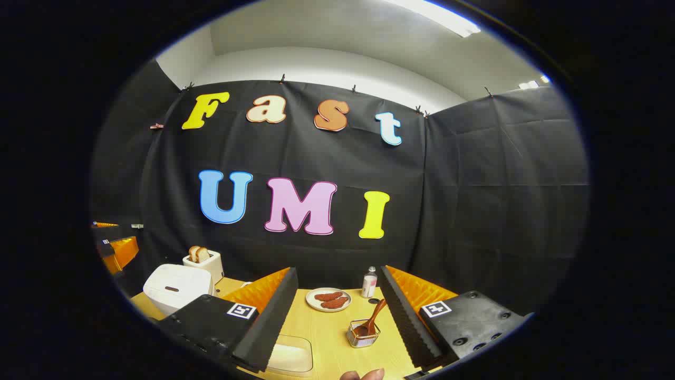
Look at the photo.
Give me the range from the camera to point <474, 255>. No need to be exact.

The camera is 0.62 m from point <474, 255>.

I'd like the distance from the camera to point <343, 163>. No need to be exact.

The depth is 0.94 m.

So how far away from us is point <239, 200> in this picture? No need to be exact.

0.79 m.

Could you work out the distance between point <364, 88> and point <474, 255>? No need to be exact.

Just about 1.61 m.

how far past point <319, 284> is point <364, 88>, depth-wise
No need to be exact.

Point <364, 88> is farther by 0.37 m.

